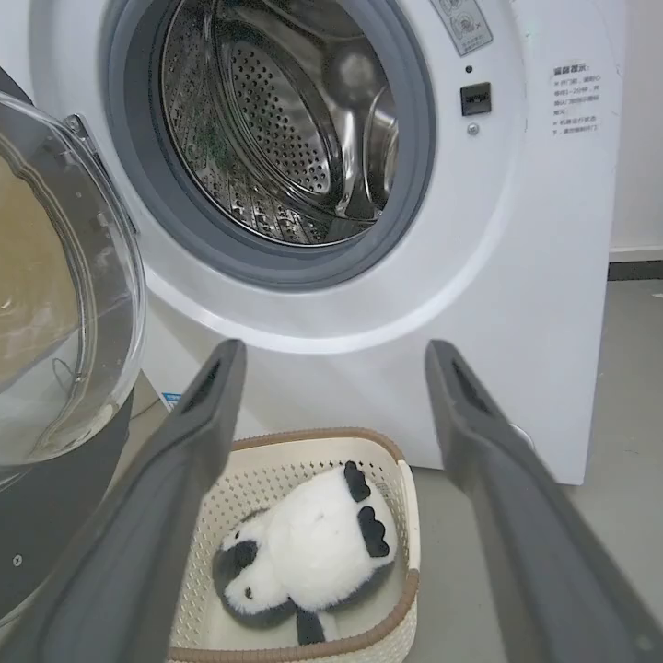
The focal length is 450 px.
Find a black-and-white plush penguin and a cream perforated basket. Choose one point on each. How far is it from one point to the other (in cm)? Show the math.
Black-and-white plush penguin: pixel (306, 553), depth: about 47.1 cm
Cream perforated basket: pixel (277, 461), depth: about 57.7 cm
Difference in the image plane: about 7.7 cm
Depth difference = 57.7 - 47.1 = 10.6 cm
Total distance = sqrt(difference in the image plane^2 + depth difference^2) = sqrt(7.7^2 + 10.6^2) = 13.1 cm
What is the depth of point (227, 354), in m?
0.101
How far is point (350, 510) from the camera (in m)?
0.490
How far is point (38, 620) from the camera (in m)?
0.053
